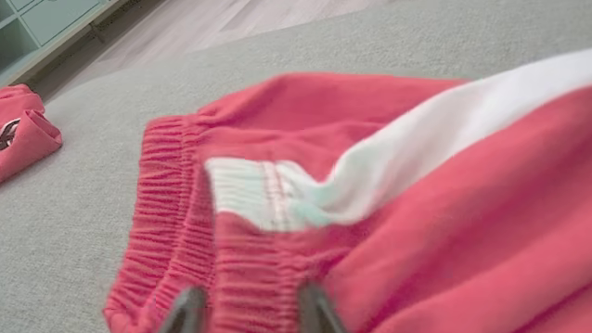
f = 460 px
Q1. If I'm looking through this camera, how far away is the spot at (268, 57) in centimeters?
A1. 33.4 centimeters

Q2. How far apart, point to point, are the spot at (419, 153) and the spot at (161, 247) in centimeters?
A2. 7.5 centimeters

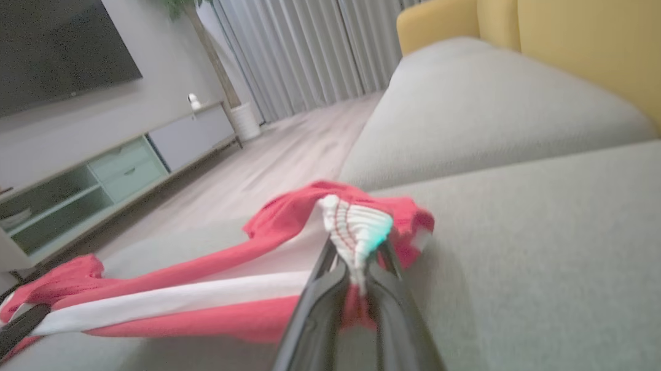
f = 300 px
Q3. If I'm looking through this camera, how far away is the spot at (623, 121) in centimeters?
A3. 43.2 centimeters

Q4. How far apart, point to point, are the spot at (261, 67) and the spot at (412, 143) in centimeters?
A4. 375.7 centimeters

